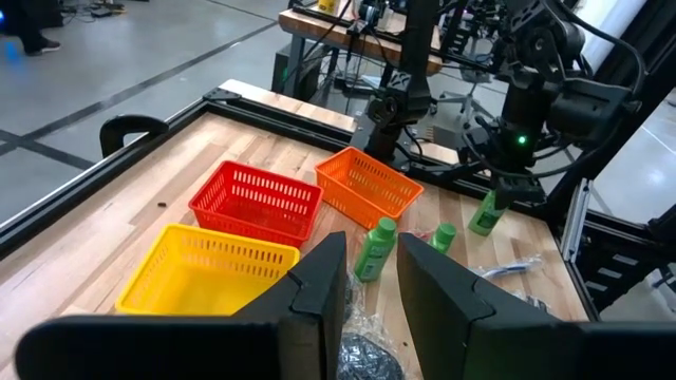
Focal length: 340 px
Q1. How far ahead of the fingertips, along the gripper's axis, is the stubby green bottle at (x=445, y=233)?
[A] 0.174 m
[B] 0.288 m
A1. B

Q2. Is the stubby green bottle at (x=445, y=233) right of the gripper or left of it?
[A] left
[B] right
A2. B

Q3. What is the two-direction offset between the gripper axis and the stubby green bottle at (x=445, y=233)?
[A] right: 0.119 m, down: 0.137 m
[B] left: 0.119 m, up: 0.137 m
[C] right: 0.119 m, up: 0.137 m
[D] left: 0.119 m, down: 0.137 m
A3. A

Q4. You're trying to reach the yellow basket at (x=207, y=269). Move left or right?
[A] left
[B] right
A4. A

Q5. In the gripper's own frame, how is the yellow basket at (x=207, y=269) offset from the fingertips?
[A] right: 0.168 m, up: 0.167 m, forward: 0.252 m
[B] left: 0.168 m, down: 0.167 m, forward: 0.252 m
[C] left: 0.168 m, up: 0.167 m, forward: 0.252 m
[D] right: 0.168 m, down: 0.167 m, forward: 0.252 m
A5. B

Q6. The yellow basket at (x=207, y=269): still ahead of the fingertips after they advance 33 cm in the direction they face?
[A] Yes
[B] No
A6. B

